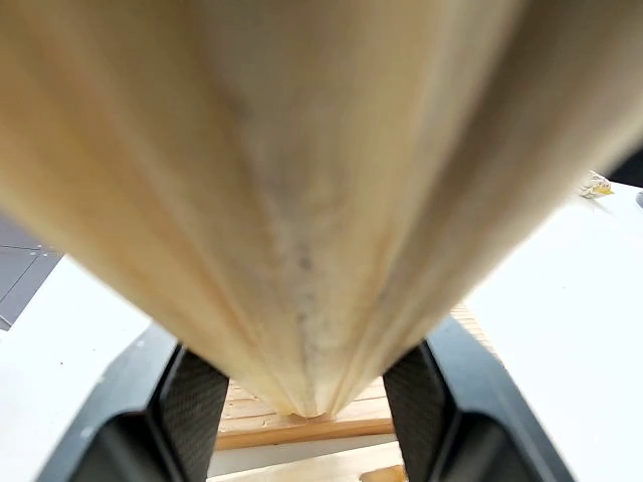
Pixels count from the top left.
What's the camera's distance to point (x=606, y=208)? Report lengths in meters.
0.555 meters
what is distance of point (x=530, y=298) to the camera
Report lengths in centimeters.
33.8 centimeters
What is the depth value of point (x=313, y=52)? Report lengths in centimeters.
3.9 centimeters
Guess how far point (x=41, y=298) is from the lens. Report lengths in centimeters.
23.2 centimeters
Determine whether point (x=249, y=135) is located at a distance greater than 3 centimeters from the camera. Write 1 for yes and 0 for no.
1
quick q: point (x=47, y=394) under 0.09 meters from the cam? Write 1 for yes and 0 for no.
0
